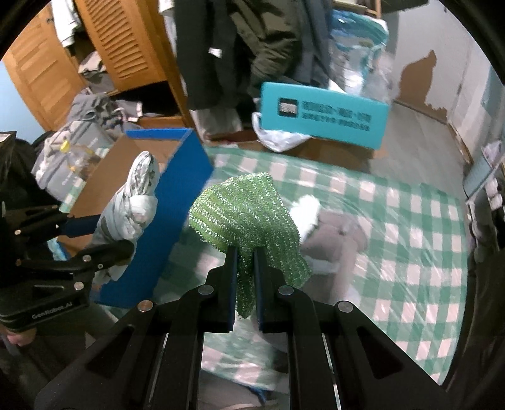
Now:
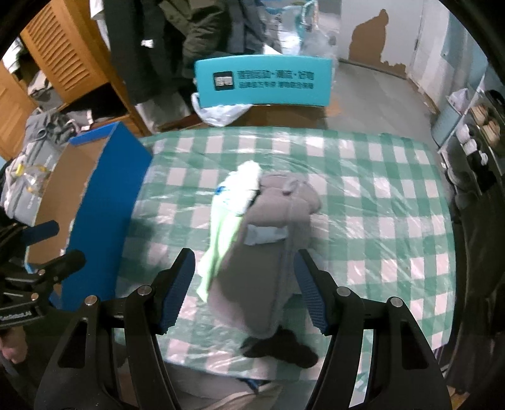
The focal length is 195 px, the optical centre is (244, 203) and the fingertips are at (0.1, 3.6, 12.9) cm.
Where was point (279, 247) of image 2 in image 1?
[329, 280]
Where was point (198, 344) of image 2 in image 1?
[231, 355]
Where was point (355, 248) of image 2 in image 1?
[385, 289]
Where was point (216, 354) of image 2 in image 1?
[248, 366]
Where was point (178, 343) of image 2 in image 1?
[212, 352]
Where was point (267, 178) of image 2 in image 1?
[325, 215]
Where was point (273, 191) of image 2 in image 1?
[329, 228]
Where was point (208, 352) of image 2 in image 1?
[240, 363]
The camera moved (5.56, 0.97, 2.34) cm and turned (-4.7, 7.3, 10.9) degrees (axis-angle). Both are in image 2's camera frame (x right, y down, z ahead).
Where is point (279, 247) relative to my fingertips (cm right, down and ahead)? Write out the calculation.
In image 1: (329, 280)
Lens distortion: too large to triangulate
Depth by eye ≈ 21.9 cm
Right of the camera = (x - centre x) * depth / focal length = (279 - 244) * 21.9 / 195 = 3.9 cm
Down from the camera = (y - centre y) * depth / focal length = (247 - 203) * 21.9 / 195 = 4.9 cm
Offset = (right, down, depth) - fingertips = (3.9, 4.9, 21.9) - (0.1, 3.6, 12.9) = (3.8, 1.3, 9.0) cm
Would the fingertips close on that exact spot? no
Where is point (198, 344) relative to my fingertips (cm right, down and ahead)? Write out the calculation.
In image 1: (231, 355)
Lens distortion: too large to triangulate
Depth by eye ≈ 20.8 cm
Right of the camera ≈ -6.3 cm
Down from the camera ≈ 19.0 cm
Offset = (right, down, depth) - fingertips = (-6.3, 19.0, 20.8) - (0.1, 3.6, 12.9) = (-6.4, 15.4, 7.9) cm
Would the fingertips close on that exact spot? no
